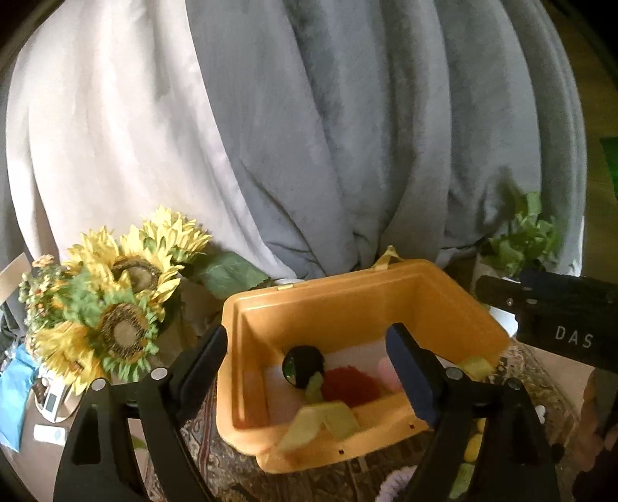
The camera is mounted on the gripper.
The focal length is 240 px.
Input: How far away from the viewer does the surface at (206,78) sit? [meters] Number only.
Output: 0.258
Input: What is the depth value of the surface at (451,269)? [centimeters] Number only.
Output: 44.7
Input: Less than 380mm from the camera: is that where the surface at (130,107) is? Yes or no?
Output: yes
